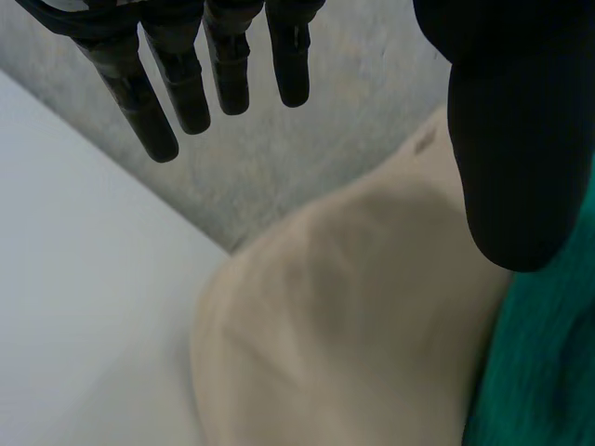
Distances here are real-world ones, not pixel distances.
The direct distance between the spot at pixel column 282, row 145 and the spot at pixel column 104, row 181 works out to 21 centimeters.
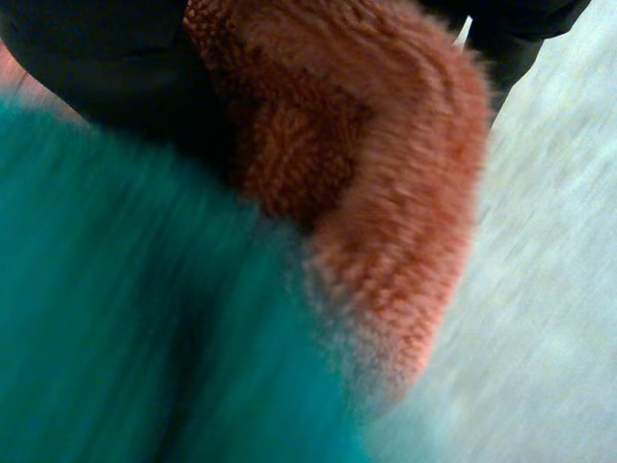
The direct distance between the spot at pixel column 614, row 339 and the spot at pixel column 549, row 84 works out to 34 centimeters.
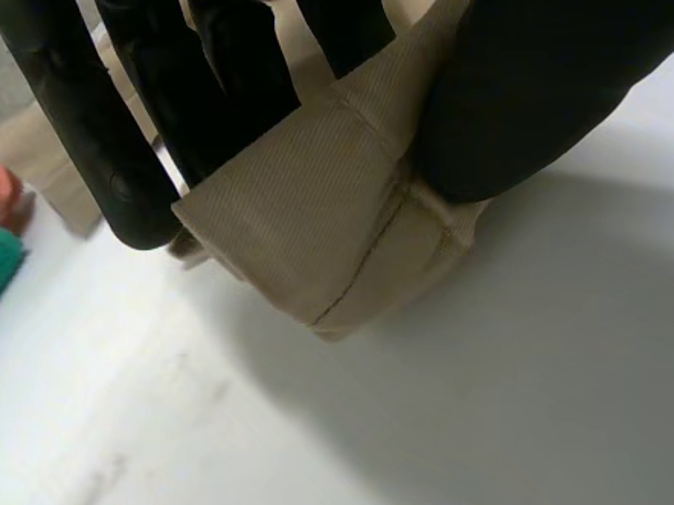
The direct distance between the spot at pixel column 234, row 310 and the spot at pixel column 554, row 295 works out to 9 centimeters.
